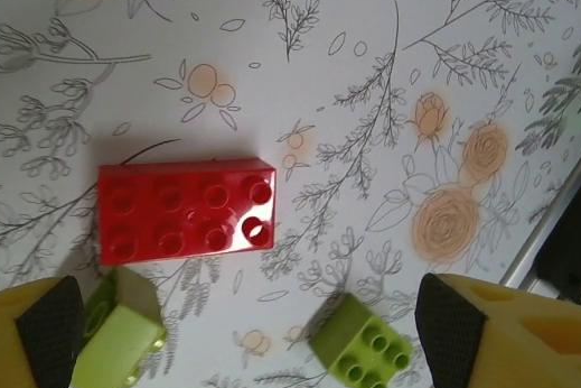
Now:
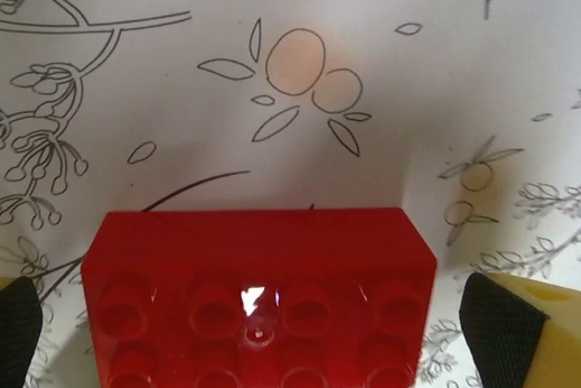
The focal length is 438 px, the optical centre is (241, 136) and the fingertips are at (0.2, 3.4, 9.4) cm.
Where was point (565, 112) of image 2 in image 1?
[330, 106]
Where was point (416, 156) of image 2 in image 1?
[265, 129]
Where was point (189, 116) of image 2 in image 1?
[148, 108]
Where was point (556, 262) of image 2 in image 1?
[341, 189]
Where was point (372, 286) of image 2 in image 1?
[247, 184]
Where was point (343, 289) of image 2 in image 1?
[233, 187]
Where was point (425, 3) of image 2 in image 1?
[261, 54]
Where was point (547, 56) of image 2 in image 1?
[317, 79]
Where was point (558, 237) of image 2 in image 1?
[339, 174]
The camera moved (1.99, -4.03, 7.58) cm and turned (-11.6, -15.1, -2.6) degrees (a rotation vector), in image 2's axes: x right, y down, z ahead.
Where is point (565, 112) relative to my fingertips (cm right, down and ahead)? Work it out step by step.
Match in image 1: (330, 106)
Lens distortion: small
Corrected for the turn = (330, 106) rotated by (11.6, 15.1, 2.6) degrees = (470, 14)
Disparity in y = 14 - 112 = -98 px
Pixels from centre = 14 - 136 = -122 px
Depth = (focal length * move down - pixels from centre * move ahead) / disparity = (438 * (-4.03) - (-122) * 7.58) / (-98) = (-1765.14 - (-924.76)) / (-98) = -840.38 / (-98) = 8.6 cm
Right of the camera = (x - centre x) * depth / focal length = (565 - 241) * 8.6 / 438 = 6.4 cm
Down from the camera = (y - centre y) * depth / focal length = (112 - 136) * 8.6 / 438 = -0.5 cm
Offset = (right, down, depth) - fingertips = (6.4, -0.5, 8.6) - (0.2, 3.4, 9.4) = (6.2, -3.9, -0.8) cm
Between the fingers? no
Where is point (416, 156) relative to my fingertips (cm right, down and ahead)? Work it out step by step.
Match in image 1: (265, 129)
Lens distortion: small
Corrected for the turn = (265, 129) rotated by (11.6, 15.1, 2.6) degrees = (390, 39)
Disparity in y = 39 - 156 = -117 px
Pixels from centre = 39 - 136 = -97 px
Depth = (focal length * move down - pixels from centre * move ahead) / disparity = (438 * (-4.03) - (-97) * 7.58) / (-117) = (-1765.14 - (-735.26)) / (-117) = -1029.88 / (-117) = 8.8 cm
Right of the camera = (x - centre x) * depth / focal length = (416 - 241) * 8.8 / 438 = 3.5 cm
Down from the camera = (y - centre y) * depth / focal length = (156 - 136) * 8.8 / 438 = 0.4 cm
Offset = (right, down, depth) - fingertips = (3.5, 0.4, 8.8) - (0.2, 3.4, 9.4) = (3.3, -3.0, -0.6) cm
Between the fingers? no
